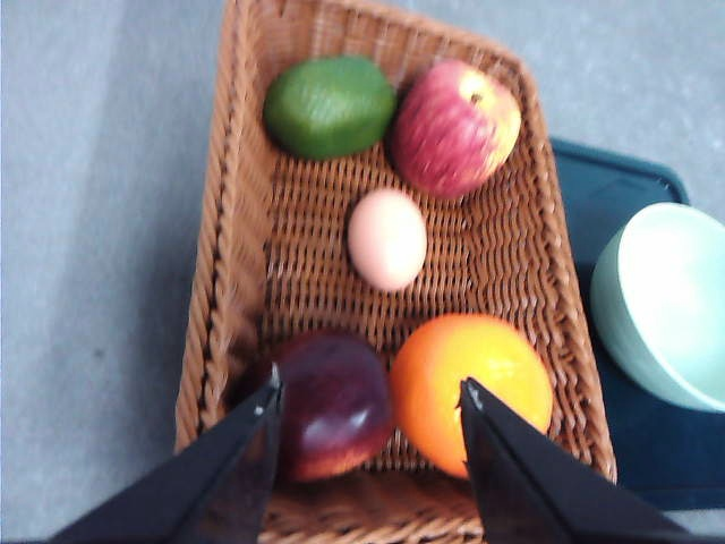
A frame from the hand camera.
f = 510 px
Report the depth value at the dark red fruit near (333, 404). around 20.1 cm
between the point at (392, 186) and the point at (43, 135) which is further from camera the point at (392, 186)
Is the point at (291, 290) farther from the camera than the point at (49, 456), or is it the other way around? the point at (291, 290)
